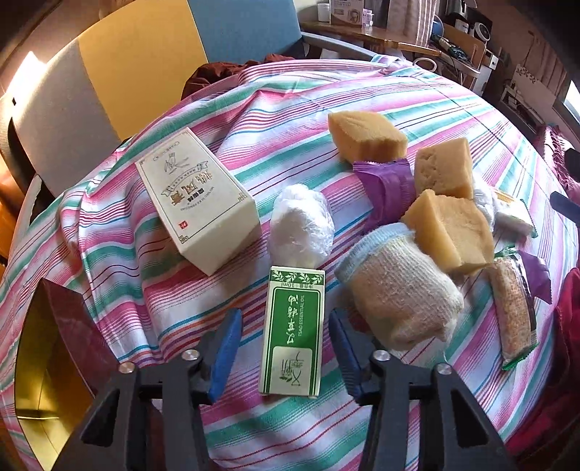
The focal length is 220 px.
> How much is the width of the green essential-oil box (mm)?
Approximately 29 millimetres.
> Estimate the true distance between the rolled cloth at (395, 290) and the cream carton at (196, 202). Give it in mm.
Approximately 117 millimetres.
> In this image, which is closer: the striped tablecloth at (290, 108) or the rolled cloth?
The rolled cloth.
